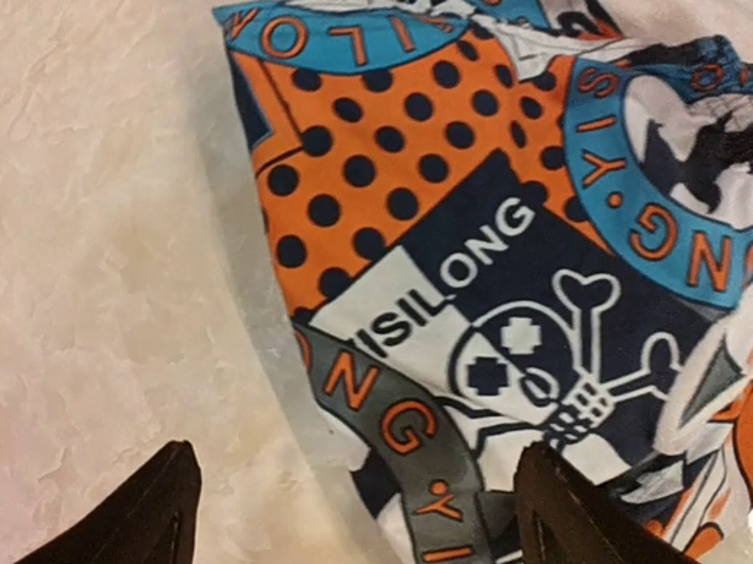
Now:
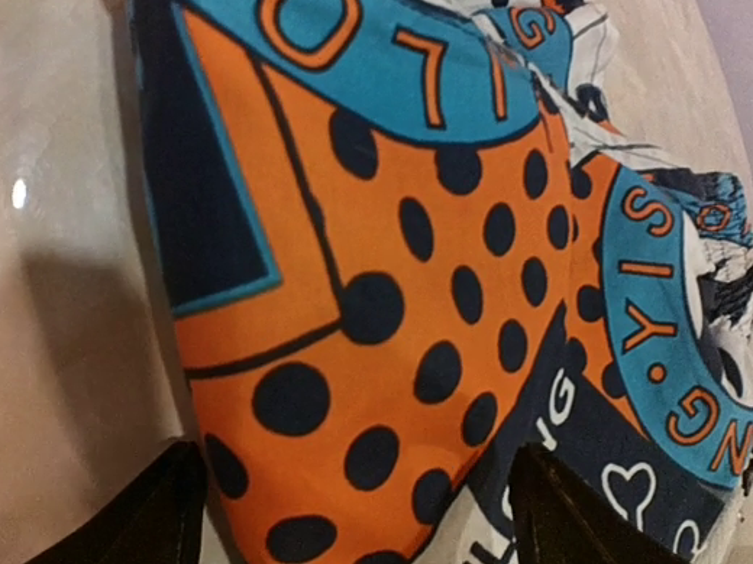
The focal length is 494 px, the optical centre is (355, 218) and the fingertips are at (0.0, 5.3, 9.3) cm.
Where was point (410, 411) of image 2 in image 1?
[345, 189]
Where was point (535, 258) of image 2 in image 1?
[458, 121]
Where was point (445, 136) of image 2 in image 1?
[367, 67]
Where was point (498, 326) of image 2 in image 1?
[418, 155]
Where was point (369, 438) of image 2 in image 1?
[320, 199]
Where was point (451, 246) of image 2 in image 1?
[374, 116]
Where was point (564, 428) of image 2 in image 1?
[517, 238]
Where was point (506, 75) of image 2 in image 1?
[410, 28]
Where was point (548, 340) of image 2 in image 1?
[480, 170]
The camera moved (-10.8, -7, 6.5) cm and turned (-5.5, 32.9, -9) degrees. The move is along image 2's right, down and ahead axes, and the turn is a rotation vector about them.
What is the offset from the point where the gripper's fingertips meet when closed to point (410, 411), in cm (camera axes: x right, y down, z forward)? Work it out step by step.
Match in image 1: (345, 189)
Lens distortion: small
Corrected for the turn = (345, 189) rotated by (5.5, -32.9, 9) degrees = (31, 101)
Parallax in x = 31 - 410 = -379 px
Pixels from centre = 31 - 355 = -324 px
Depth = (focal length · move right - pixels from centre · move ahead) / parallax = (494 · (-10.8) - (-324) · 6.5) / (-379) = (-5335.2 - (-2106)) / (-379) = -3229.2 / (-379) = 8.5 cm
Right of the camera ≈ 1.0 cm
Down from the camera ≈ 3.5 cm
Offset = (right, down, depth) - fingertips = (1.0, 3.5, 8.5) - (0.0, 5.3, 9.3) = (1.0, -1.8, -0.8) cm
Would the fingertips close on that exact spot? no
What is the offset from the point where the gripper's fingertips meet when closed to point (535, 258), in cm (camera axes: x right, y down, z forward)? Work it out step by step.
Match in image 1: (458, 121)
Lens distortion: small
Corrected for the turn = (458, 121) rotated by (5.5, -32.9, 9) degrees = (184, 59)
Parallax in x = 184 - 535 = -351 px
Pixels from centre = 184 - 355 = -171 px
Depth = (focal length · move right - pixels from centre · move ahead) / parallax = (494 · (-10.8) - (-171) · 6.5) / (-351) = (-5335.2 - (-1111.5)) / (-351) = -4223.7 / (-351) = 12.0 cm
Right of the camera ≈ 4.6 cm
Down from the camera ≈ 1.0 cm
Offset = (right, down, depth) - fingertips = (4.6, 1.0, 12.0) - (0.0, 5.3, 9.3) = (4.6, -4.3, 2.7) cm
Would the fingertips close on that exact spot? no
